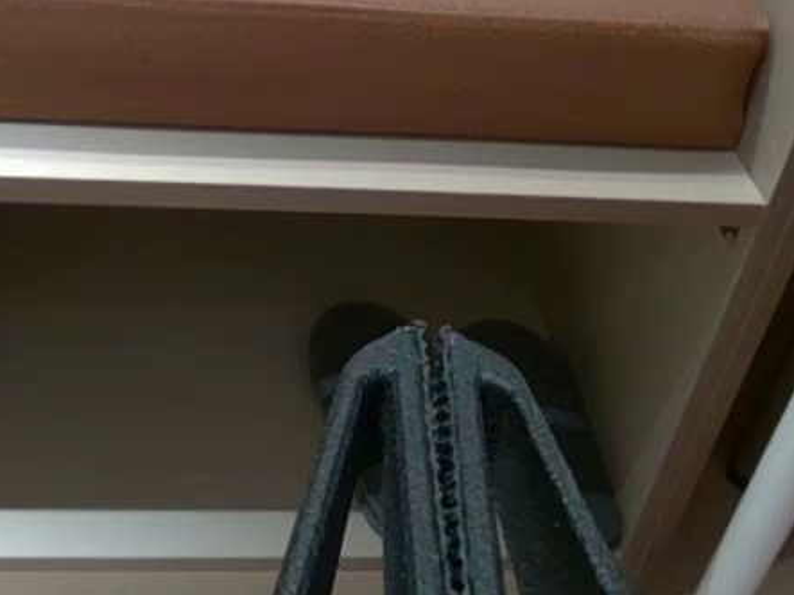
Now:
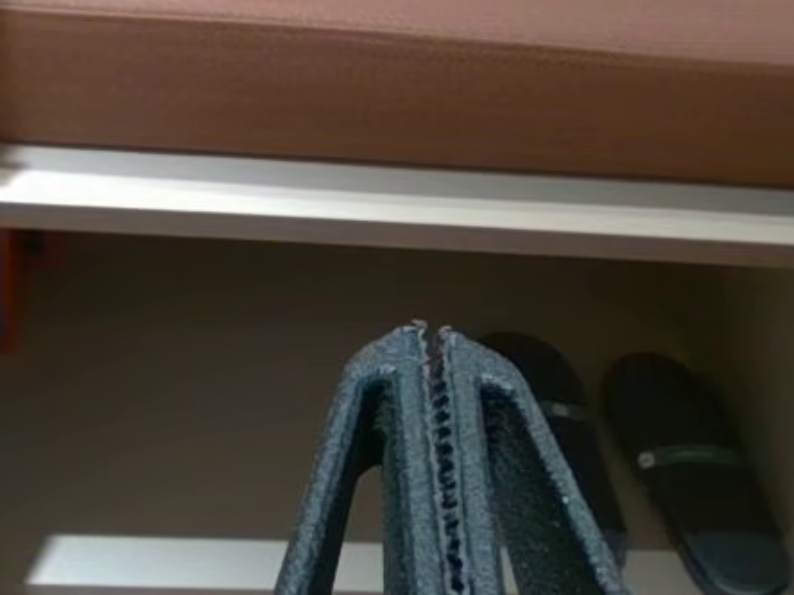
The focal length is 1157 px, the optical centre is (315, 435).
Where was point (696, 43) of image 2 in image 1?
[459, 0]
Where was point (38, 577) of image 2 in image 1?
out of view
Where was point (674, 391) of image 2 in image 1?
[518, 356]
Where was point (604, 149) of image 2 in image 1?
[381, 108]
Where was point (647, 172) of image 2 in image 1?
[427, 130]
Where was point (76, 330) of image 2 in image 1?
out of view
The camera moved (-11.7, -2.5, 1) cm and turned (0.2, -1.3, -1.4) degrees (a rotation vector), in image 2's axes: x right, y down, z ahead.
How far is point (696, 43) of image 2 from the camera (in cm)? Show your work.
In image 1: (459, 0)
Lens distortion: small
Corrected for the turn = (459, 0) rotated by (-0.2, 1.3, 1.4) degrees = (496, 7)
Shift in x = 496 - 696 = -200 px
Pixels from centre = 496 - 315 = 181 px
Depth = (focal length * move right - pixels from centre * move ahead) / shift = (1157 * (-11.7) - 181 * 1) / (-200) = (-13536.9 - 181) / (-200) = -13717.9 / (-200) = 68.6 cm
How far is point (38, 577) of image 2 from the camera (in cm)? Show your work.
In image 1: out of view, so can't triangulate
Depth: about 92.3 cm
